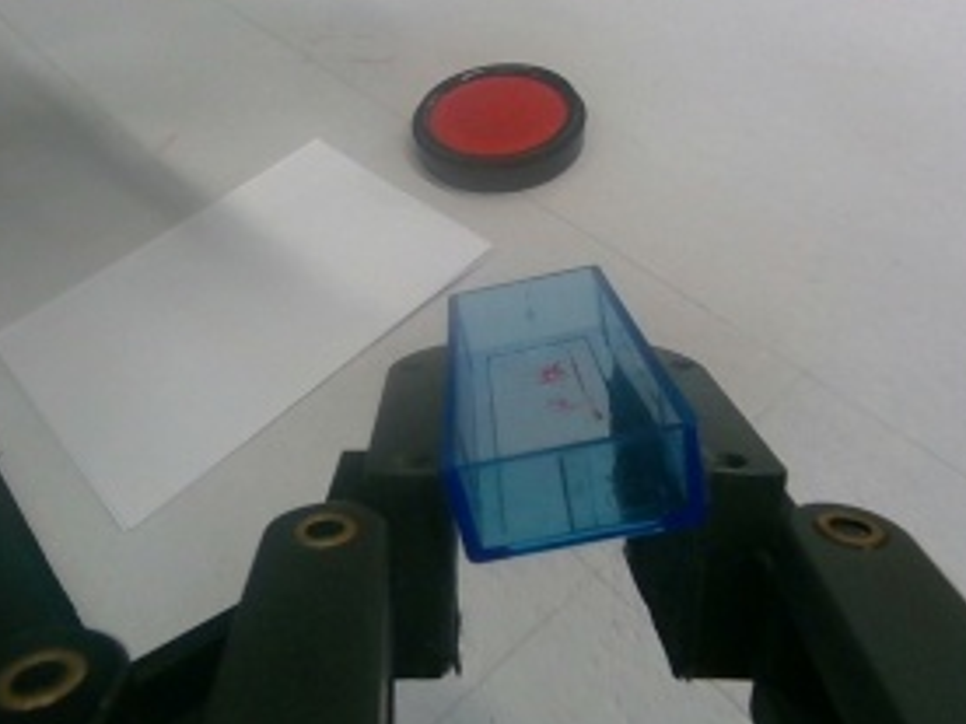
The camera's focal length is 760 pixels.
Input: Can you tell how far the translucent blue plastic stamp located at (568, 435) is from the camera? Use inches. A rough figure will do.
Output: It's roughly 3 in from the lens.
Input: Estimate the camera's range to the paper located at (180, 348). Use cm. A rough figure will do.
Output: It's about 26 cm away.
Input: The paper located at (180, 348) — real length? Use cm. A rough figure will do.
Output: 15 cm, roughly.
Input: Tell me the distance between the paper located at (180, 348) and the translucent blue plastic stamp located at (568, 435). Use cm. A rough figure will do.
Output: ~21 cm
